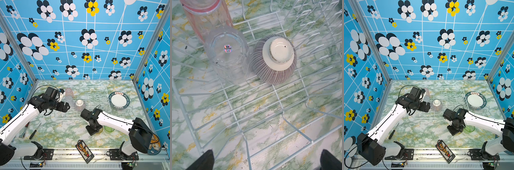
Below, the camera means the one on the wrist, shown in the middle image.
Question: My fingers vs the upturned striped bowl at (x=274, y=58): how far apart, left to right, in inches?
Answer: Roughly 0.7 inches to the right for the upturned striped bowl at (x=274, y=58).

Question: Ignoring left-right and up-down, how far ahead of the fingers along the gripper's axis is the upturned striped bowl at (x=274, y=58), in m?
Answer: The upturned striped bowl at (x=274, y=58): 0.164 metres.

